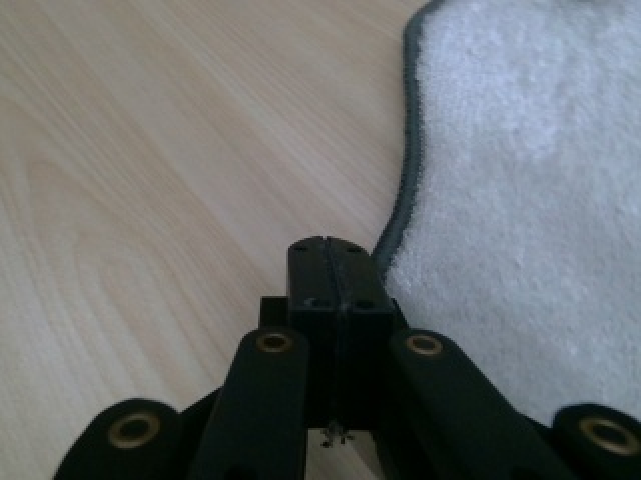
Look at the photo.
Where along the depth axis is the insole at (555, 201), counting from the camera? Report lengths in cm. ~13.6 cm.
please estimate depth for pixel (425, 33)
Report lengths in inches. ~6.2 in.
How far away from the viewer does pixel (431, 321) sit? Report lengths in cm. ~12.2 cm.
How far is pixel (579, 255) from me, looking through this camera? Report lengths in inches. ~5.1 in.
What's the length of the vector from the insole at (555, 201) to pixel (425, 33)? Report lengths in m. ~0.074 m.
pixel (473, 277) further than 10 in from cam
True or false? False.
